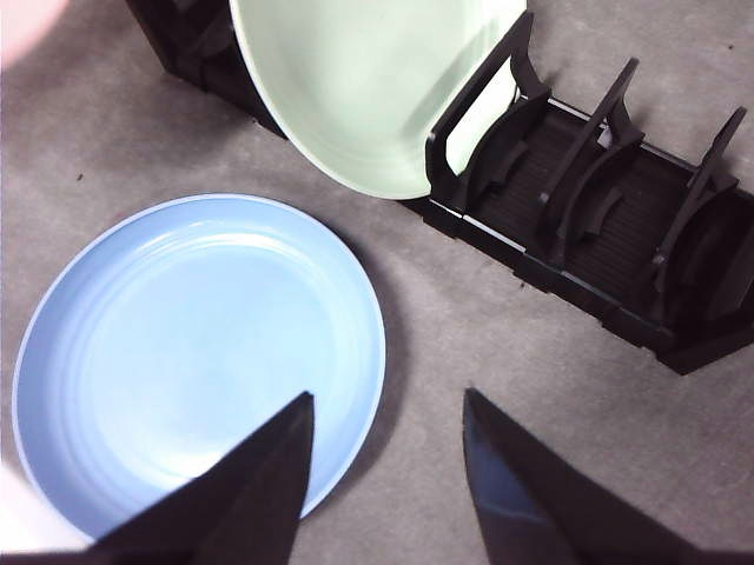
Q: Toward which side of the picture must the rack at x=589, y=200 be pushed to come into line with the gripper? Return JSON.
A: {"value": "left"}
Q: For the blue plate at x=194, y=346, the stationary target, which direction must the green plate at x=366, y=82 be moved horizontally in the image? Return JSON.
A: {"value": "left"}
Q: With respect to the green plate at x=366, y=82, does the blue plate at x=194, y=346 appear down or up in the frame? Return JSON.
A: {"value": "down"}
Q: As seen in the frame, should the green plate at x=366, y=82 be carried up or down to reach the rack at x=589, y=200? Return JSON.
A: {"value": "down"}
